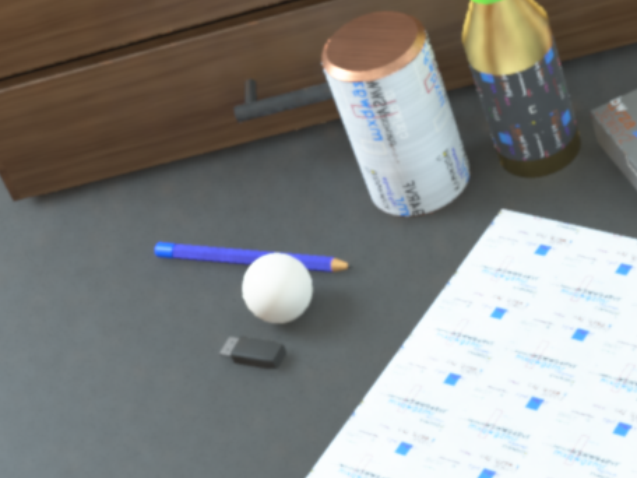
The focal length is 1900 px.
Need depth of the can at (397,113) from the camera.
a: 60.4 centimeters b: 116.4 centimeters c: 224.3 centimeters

b: 116.4 centimeters

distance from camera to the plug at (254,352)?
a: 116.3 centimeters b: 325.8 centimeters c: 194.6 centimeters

a: 116.3 centimeters

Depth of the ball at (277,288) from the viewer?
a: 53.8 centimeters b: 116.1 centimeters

b: 116.1 centimeters

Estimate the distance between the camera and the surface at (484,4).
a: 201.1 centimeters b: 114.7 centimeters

b: 114.7 centimeters

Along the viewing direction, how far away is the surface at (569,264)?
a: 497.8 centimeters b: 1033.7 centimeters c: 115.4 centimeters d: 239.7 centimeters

c: 115.4 centimeters

